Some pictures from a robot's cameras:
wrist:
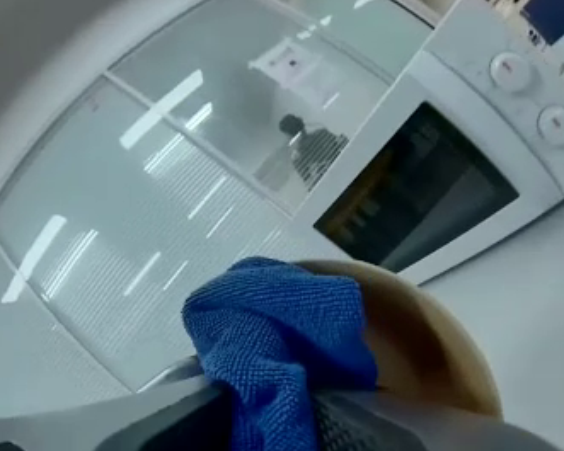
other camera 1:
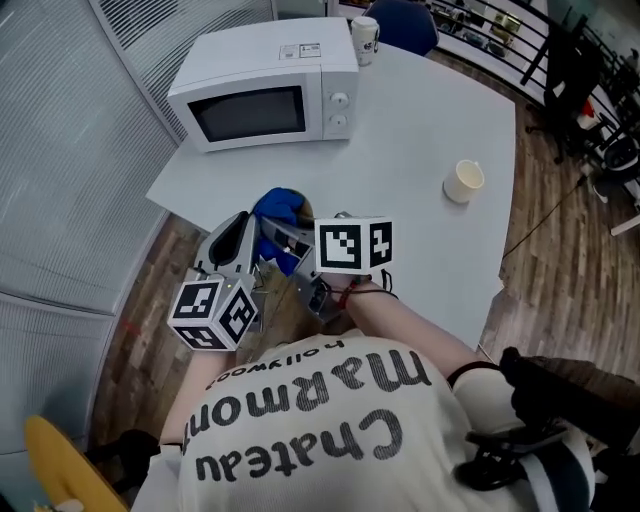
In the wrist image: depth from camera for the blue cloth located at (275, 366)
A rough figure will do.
~8 cm

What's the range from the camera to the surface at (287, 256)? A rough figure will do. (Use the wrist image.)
~106 cm

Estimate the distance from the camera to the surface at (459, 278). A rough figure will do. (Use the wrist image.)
~33 cm

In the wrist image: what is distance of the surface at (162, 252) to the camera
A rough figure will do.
~98 cm

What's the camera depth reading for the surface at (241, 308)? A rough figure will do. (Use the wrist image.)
~10 cm

